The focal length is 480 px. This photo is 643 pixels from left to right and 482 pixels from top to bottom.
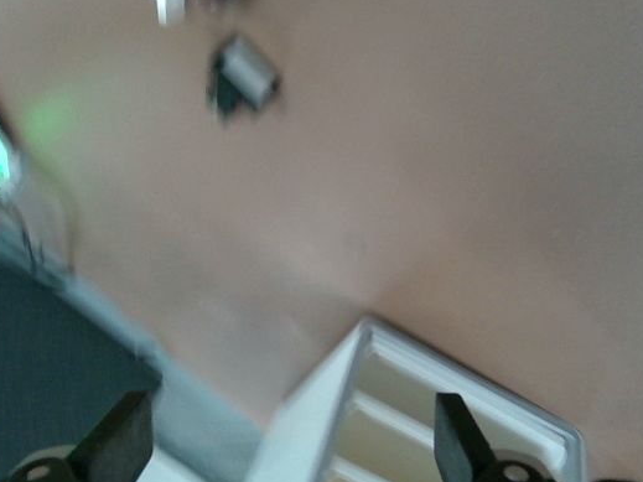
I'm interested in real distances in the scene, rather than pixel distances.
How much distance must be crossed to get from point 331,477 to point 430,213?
251 mm

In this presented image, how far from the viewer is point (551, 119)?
31.1 cm

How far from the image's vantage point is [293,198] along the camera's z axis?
17.83 inches

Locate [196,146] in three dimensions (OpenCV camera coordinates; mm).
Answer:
(-118, -89, 453)

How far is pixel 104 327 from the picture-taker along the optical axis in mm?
843

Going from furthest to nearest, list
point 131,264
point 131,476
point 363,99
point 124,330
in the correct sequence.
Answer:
1. point 124,330
2. point 131,264
3. point 363,99
4. point 131,476

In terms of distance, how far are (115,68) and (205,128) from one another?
94 millimetres

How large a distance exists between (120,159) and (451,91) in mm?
354

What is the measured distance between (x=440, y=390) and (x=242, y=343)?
29.4 centimetres

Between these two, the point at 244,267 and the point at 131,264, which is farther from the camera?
the point at 131,264

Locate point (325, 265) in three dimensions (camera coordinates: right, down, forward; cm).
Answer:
(0.4, 2.6, 50.2)

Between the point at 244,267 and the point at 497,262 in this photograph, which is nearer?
the point at 497,262

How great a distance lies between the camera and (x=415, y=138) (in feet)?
1.180

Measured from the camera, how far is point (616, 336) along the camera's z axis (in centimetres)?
41.9

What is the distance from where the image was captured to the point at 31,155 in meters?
0.567

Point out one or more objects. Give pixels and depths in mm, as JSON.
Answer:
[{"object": "cabinet", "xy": [309, 442], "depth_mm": 466}]

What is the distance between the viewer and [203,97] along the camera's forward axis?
1.339ft

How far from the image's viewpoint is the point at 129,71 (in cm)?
42.0
